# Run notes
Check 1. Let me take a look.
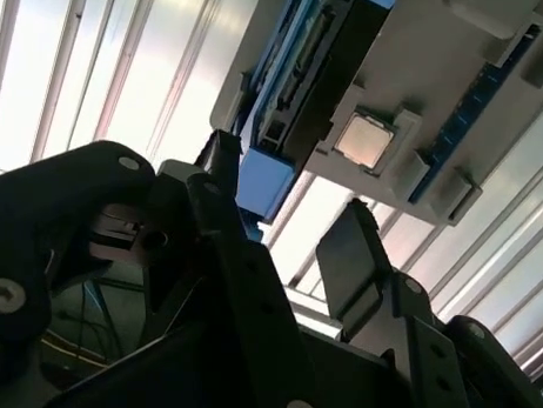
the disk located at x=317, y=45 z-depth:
0.171 m
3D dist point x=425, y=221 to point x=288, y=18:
0.197 m
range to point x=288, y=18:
0.287 m
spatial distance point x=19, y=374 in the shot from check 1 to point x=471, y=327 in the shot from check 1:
0.099 m
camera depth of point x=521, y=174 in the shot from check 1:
0.371 m
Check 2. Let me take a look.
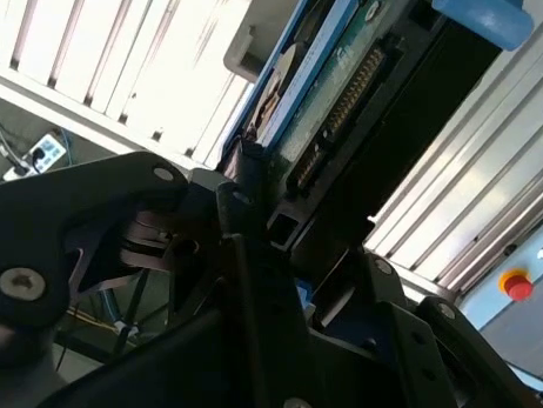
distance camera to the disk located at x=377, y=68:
0.112 m
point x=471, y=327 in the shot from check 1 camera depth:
0.114 m
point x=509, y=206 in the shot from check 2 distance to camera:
0.562 m
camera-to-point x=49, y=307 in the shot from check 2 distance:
0.066 m
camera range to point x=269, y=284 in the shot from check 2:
0.088 m
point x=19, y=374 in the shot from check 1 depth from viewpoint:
0.062 m
